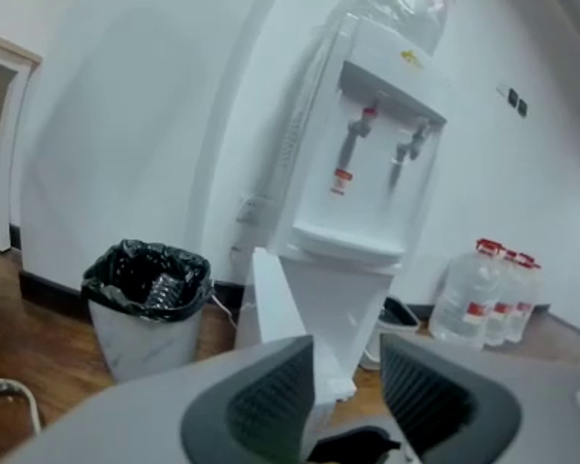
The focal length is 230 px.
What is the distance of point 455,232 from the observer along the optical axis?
0.935 metres

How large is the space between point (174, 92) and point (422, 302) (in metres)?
1.265

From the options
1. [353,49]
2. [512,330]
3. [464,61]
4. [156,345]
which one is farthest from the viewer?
[512,330]

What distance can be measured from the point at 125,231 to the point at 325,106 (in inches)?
20.61

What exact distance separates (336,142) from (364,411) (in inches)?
25.94

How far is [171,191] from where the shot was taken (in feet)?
1.669

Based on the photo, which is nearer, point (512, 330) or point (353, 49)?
point (353, 49)

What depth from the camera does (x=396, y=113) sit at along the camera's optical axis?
373mm

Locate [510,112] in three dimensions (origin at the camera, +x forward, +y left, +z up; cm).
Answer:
(82.3, -119.6, 68.0)

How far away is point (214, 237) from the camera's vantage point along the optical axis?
0.802 metres

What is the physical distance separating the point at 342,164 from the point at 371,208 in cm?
10.4

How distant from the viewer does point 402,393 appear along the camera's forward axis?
8.3cm

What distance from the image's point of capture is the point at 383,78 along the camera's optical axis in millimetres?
322

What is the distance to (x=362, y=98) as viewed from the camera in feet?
1.170

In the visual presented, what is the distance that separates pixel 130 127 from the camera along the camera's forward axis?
1.505 ft

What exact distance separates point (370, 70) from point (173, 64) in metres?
0.433

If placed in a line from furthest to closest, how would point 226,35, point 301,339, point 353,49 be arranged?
point 226,35
point 353,49
point 301,339

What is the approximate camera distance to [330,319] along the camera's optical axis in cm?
48.5

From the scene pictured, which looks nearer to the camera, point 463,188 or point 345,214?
point 345,214

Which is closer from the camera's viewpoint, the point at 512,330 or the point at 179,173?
the point at 179,173

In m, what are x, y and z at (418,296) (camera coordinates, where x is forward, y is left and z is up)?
(0.991, -0.624, -0.327)

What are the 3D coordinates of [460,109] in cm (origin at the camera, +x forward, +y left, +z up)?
(79.3, -76.2, 57.5)

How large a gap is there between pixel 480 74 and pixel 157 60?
4.413ft
